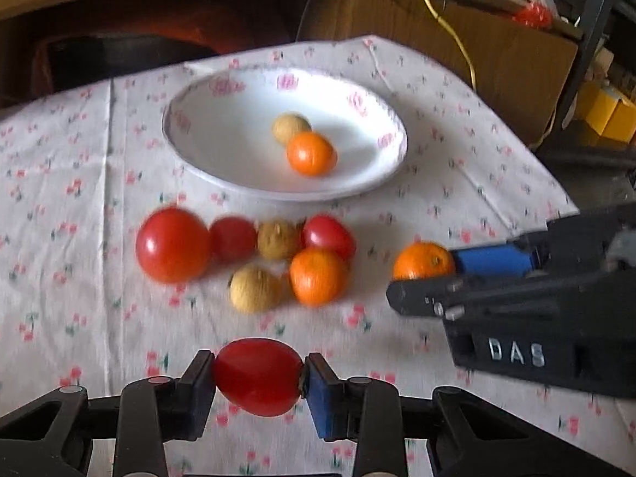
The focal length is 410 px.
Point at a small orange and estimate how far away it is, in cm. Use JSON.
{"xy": [316, 272], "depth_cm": 21.4}
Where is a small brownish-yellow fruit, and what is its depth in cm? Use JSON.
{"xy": [277, 236], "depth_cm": 23.4}
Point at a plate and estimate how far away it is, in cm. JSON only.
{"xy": [216, 122], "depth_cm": 32.0}
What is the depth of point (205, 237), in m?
0.224
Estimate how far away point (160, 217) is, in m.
0.213
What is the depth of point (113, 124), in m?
0.334
